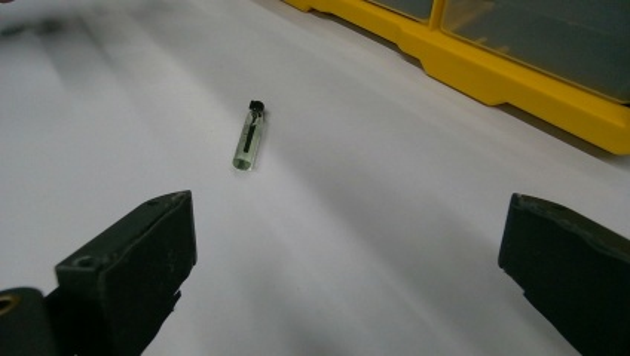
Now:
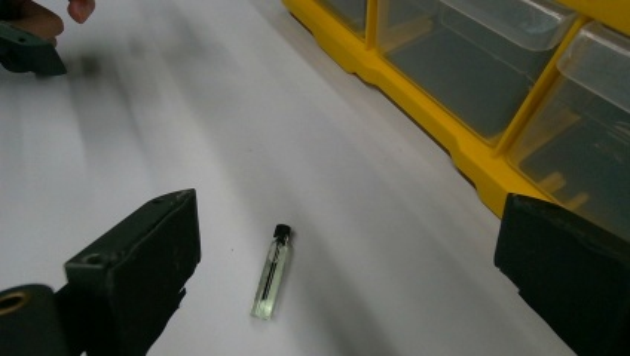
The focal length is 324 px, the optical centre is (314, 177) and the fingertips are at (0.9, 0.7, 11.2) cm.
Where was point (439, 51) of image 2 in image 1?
out of view
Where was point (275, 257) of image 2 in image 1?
[253, 122]
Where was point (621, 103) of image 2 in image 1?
out of view
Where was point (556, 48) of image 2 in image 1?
out of view
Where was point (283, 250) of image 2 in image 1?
[259, 120]
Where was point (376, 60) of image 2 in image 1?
out of view
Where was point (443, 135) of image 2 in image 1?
[388, 28]
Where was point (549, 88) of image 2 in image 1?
out of view
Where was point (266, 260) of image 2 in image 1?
[244, 126]
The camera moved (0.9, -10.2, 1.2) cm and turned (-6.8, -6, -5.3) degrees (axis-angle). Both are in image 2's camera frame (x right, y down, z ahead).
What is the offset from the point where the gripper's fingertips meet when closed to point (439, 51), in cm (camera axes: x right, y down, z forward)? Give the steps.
Match in image 1: out of view, so can't triangulate
Depth by eye ≈ 18.1 cm
Right of the camera = (x − centre x) × depth / focal length = (439 − 314) × 18.1 / 324 = 7.0 cm
Down from the camera = (y − centre y) × depth / focal length = (51 − 177) × 18.1 / 324 = -7.0 cm
Offset = (right, down, depth) − fingertips = (7.0, -7.0, 18.1) − (0.9, 0.7, 11.2) = (6.1, -7.7, 6.9) cm
Between the fingers? no
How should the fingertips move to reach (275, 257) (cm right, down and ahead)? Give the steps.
Match in image 1: (253, 122)
Lens distortion: small
Corrected for the turn = (253, 122) rotated by (6.8, 6, 5.3) degrees = (294, 79)
Parallax in y = 79 − 257 = -178 px
Pixels from centre = 79 − 177 = -98 px
Depth = (focal length × move down − pixels from centre × move ahead) / parallax = (324 × (-10.2) − (-98) × 1.2) / (-178) = (-3304.8 − (-117.6)) / (-178) = -3187.2 / (-178) = 17.9 cm
Right of the camera = (x − centre x) × depth / focal length = (275 − 314) × 17.9 / 324 = -2.2 cm
Down from the camera = (y − centre y) × depth / focal length = (257 − 177) × 17.9 / 324 = 4.4 cm
Offset = (right, down, depth) − fingertips = (-2.2, 4.4, 17.9) − (0.9, 0.7, 11.2) = (-3.1, 3.7, 6.7) cm
Between the fingers? no
